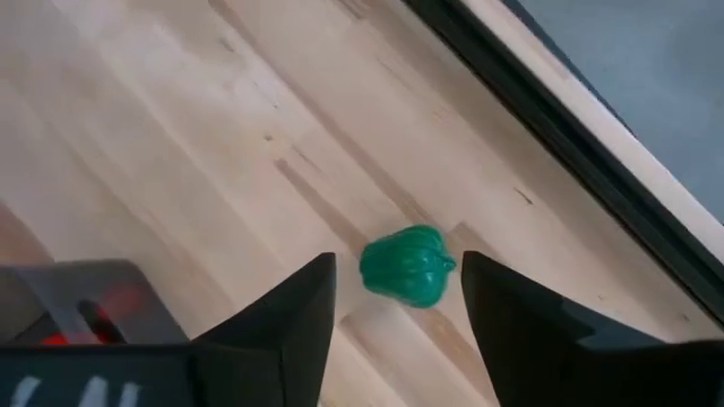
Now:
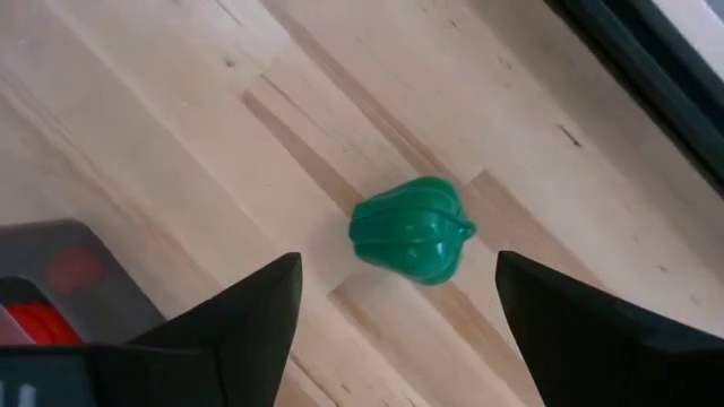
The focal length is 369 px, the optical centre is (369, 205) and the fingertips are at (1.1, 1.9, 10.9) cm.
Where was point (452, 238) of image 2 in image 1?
[439, 269]
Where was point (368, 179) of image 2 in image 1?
[373, 227]
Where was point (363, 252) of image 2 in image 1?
[369, 283]
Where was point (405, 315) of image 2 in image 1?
[400, 340]
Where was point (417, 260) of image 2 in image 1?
[412, 287]
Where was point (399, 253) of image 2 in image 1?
[398, 282]
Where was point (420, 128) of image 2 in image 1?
[413, 189]
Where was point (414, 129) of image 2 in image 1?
[409, 190]
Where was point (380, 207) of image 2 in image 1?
[383, 245]
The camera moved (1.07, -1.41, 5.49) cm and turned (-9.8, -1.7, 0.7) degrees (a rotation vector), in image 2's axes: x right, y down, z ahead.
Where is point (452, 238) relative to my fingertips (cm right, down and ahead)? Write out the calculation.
In image 1: (439, 269)
Lens distortion: small
With the camera's turn undone = (439, 269) rotated by (9.8, 1.7, -0.7) degrees = (450, 205)
Shift in y = 205 - 238 = -33 px
Pixels from centre = 205 - 205 = 0 px
Depth = (focal length × move down - pixels from centre × move ahead) / shift = (369 × (-1.41) - 0 × 5.49) / (-33) = (-520.29 - 0) / (-33) = -520.29 / (-33) = 15.8 cm
Right of the camera = (x - centre x) × depth / focal length = (452 - 369) × 15.8 / 369 = 3.6 cm
Down from the camera = (y - centre y) × depth / focal length = (238 - 205) × 15.8 / 369 = 1.4 cm
From the fingertips = (right, down, depth) - fingertips = (3.6, 1.4, 15.8) - (1.1, 1.9, 10.9) = (2.5, -0.5, 4.9) cm
Between the fingers? no
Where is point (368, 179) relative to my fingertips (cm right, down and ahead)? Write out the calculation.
In image 1: (373, 227)
Lens distortion: small
With the camera's turn undone = (373, 227) rotated by (9.8, 1.7, -0.7) degrees = (384, 164)
Shift in x = 384 - 368 = 16 px
Pixels from centre = 384 - 369 = 15 px
Depth = (focal length × move right - pixels from centre × move ahead) / shift = (369 × 1.07 - 15 × 5.49) / 16 = (394.83 - 82.35) / 16 = 312.48 / 16 = 19.5 cm
Right of the camera = (x - centre x) × depth / focal length = (368 - 369) × 19.5 / 369 = -0.1 cm
Down from the camera = (y - centre y) × depth / focal length = (179 - 205) × 19.5 / 369 = -1.4 cm
From the fingertips = (right, down, depth) - fingertips = (-0.1, -1.4, 19.5) - (1.1, 1.9, 10.9) = (-1.2, -3.3, 8.6) cm
Between the fingers? no
